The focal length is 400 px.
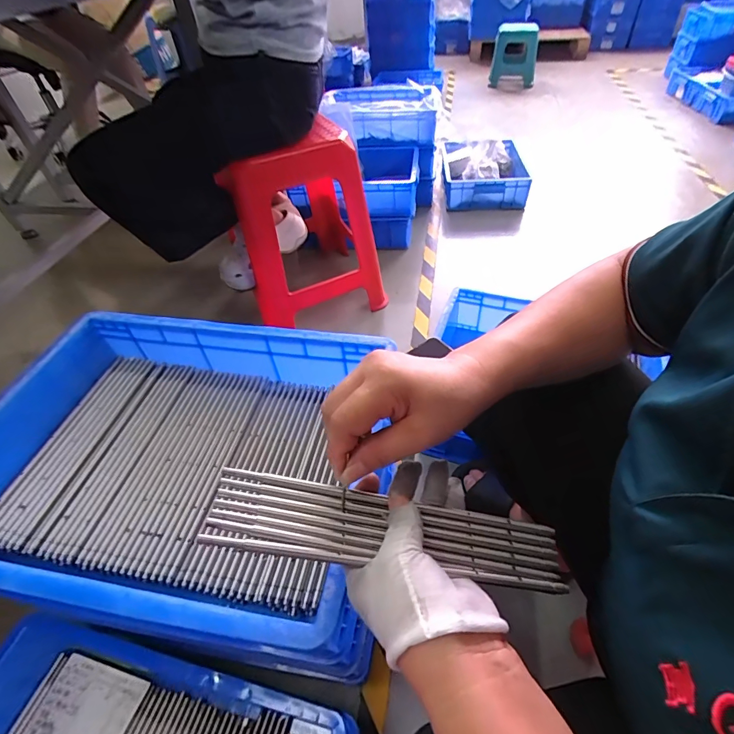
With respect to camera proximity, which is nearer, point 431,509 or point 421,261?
point 431,509

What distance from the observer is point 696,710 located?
5.76 inches

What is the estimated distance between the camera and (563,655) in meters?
0.542

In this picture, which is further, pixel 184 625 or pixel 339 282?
pixel 339 282

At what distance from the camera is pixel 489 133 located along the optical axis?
2.058m

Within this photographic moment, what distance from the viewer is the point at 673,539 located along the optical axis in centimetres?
17.8

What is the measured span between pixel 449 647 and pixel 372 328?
99.7cm

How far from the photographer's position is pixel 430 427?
0.256 m

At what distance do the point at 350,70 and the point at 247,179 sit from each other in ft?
6.500

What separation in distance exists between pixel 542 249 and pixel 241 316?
1.801 metres

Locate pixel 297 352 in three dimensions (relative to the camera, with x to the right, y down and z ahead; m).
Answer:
(-0.083, -0.015, 0.490)

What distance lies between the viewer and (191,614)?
284mm

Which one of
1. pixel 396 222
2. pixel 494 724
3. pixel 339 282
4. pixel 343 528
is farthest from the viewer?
pixel 396 222

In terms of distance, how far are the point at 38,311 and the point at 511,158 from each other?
1.623 m

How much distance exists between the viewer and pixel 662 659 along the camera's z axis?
168mm

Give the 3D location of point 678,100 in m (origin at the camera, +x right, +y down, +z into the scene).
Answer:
(1.578, -1.343, 2.024)

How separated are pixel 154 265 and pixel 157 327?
90.1 centimetres

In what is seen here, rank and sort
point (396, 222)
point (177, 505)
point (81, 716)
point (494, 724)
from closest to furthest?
point (494, 724), point (177, 505), point (81, 716), point (396, 222)

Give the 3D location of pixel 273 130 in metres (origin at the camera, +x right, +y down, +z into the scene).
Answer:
(-0.193, -0.492, 0.879)

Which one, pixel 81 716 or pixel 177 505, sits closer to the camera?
pixel 177 505

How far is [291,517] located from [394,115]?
4.745 ft

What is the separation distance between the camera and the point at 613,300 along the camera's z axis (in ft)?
1.096

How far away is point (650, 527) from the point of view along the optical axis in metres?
0.193
